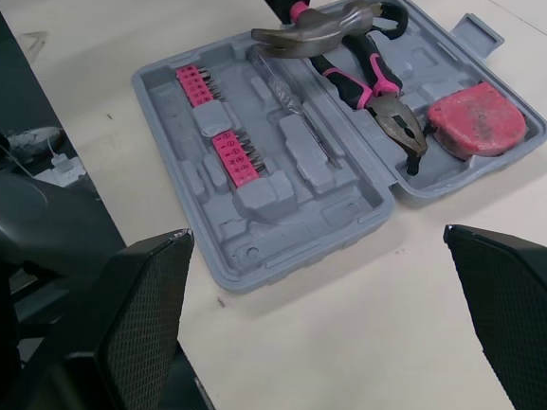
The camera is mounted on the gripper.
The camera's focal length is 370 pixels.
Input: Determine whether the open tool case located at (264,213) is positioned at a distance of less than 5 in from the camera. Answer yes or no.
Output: No
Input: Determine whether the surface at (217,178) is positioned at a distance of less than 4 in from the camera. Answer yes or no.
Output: No
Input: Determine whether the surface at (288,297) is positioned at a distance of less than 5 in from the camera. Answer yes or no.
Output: No
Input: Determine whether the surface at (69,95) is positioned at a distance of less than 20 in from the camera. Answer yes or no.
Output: Yes
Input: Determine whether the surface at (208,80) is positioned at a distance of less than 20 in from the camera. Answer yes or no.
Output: Yes
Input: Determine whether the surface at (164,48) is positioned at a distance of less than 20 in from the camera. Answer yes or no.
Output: Yes
